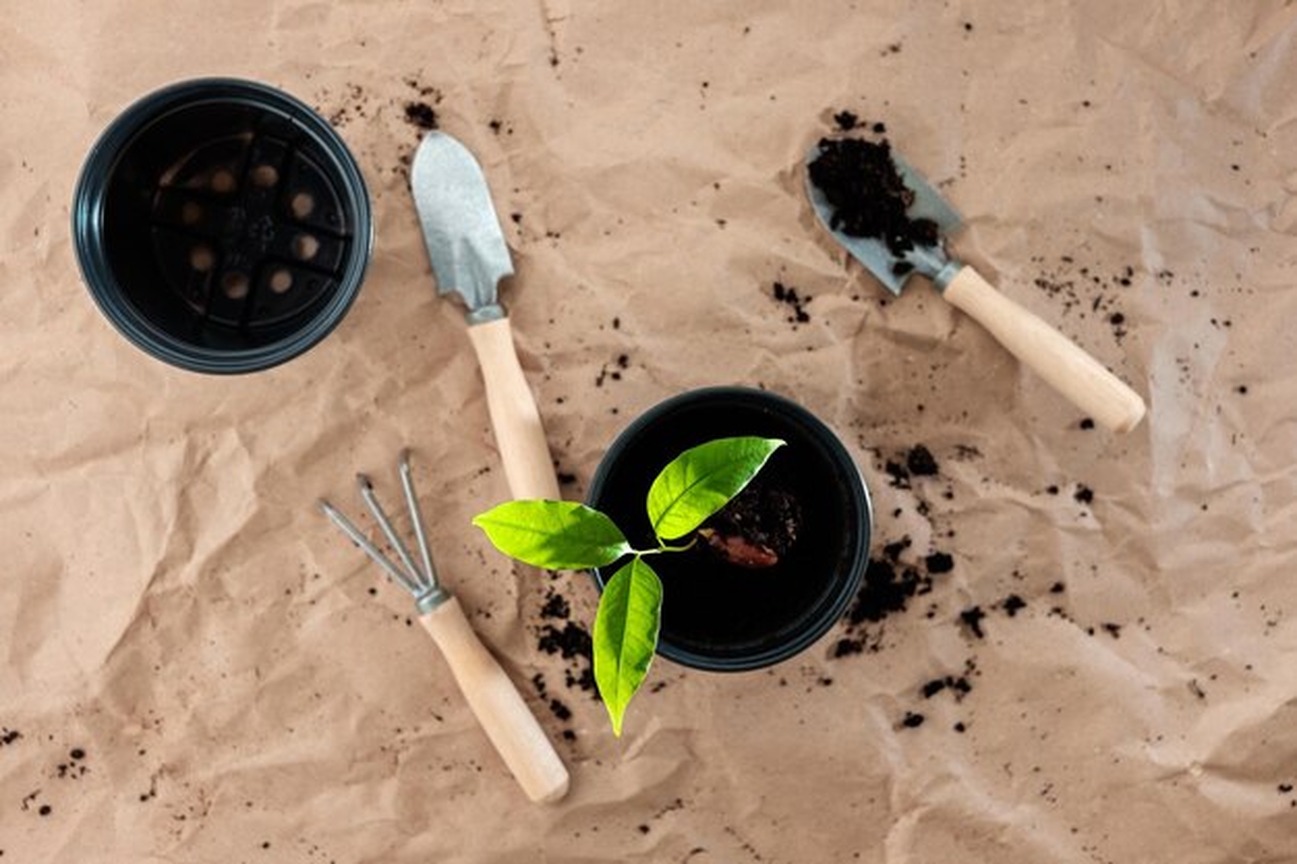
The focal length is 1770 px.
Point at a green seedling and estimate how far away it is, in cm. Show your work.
Location: (610, 545)
Endpoints: (597, 682), (738, 438)
Size in pixels = sqrt((738 - 597)**2 + (682 - 438)**2) = 282 px
Real size ~ 12.1 cm
Depth = focal length * real size / size in pixels = 1770 * 12.1 / 282 = 75.9 cm
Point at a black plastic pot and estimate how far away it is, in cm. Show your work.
Location: (222, 226)
Endpoints: (94, 148), (351, 303)
Size in pixels = sqrt((351 - 94)**2 + (303 - 148)**2) = 300 px
Real size ~ 15.2 cm
Depth = focal length * real size / size in pixels = 1770 * 15.2 / 300 = 89.7 cm
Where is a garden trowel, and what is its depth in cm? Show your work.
Location: (477, 282)
Endpoints: (431, 133), (539, 498)
Size in pixels = sqrt((539 - 431)**2 + (498 - 133)**2) = 381 px
Real size ~ 19.4 cm
Depth = focal length * real size / size in pixels = 1770 * 19.4 / 381 = 90.1 cm
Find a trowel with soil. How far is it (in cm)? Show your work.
Location: (918, 245)
Endpoints: (811, 150), (1138, 423)
Size in pixels = sqrt((1138 - 811)**2 + (423 - 150)**2) = 426 px
Real size ~ 21.8 cm
Depth = focal length * real size / size in pixels = 1770 * 21.8 / 426 = 90.6 cm
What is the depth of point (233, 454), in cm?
91.5
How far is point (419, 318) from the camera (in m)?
0.918
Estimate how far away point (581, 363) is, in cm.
91.9
